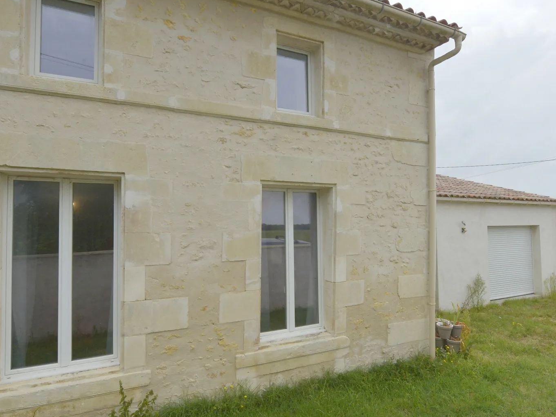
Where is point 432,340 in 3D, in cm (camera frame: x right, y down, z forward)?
(210, 179, 455)

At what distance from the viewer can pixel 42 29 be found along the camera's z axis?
10.1ft

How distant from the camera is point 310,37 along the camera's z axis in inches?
157

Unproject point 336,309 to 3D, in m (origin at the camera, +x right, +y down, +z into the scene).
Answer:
(0.68, 1.18, 3.94)

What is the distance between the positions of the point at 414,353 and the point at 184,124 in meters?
4.04

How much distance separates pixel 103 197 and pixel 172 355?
1616mm

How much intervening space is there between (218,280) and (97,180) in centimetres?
146

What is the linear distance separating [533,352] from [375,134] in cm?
419

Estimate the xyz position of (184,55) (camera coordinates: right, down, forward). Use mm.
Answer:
(-916, -1499, 3390)

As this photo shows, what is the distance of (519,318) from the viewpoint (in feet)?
23.2

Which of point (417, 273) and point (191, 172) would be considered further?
point (417, 273)

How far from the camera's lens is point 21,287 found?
290 cm

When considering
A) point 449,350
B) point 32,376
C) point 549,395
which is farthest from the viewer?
point 449,350

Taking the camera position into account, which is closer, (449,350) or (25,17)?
(25,17)

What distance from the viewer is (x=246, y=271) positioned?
354 centimetres

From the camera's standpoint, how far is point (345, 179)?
4.08 m

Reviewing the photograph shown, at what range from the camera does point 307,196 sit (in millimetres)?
4130

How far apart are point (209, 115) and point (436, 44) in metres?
3.32

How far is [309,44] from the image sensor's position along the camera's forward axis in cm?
410

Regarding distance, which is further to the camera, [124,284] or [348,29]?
[348,29]

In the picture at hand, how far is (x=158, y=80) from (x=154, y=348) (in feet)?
8.24

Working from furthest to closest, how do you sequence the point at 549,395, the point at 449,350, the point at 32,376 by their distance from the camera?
the point at 449,350 > the point at 549,395 > the point at 32,376

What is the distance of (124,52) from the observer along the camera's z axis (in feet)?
10.4
